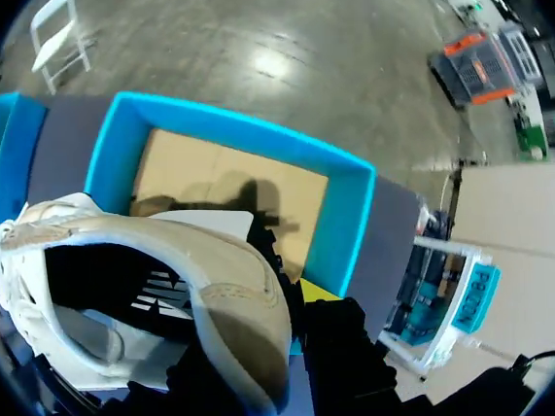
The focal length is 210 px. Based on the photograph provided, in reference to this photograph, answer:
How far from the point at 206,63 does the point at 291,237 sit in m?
1.267

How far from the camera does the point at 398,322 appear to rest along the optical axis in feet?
3.649

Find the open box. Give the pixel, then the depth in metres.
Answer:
[347,219], 0.296 metres

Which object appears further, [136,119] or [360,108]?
[360,108]

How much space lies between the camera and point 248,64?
3.561ft

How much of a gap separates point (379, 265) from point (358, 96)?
1.350 metres

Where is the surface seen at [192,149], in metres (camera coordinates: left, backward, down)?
(0.149, -0.327, -0.102)

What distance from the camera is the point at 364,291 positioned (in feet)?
1.439

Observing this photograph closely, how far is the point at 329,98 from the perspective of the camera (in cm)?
123.5

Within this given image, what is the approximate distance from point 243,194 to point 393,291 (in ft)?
1.537

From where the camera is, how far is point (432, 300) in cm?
92.0

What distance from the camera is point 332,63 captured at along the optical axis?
1233mm

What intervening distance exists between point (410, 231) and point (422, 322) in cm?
99.8

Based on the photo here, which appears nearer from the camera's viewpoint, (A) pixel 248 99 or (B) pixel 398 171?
(A) pixel 248 99

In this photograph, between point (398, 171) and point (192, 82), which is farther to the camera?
point (398, 171)

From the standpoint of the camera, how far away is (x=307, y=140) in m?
0.236

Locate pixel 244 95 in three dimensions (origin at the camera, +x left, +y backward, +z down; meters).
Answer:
(0.204, -1.097, -0.679)

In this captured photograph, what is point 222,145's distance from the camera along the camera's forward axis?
338 millimetres
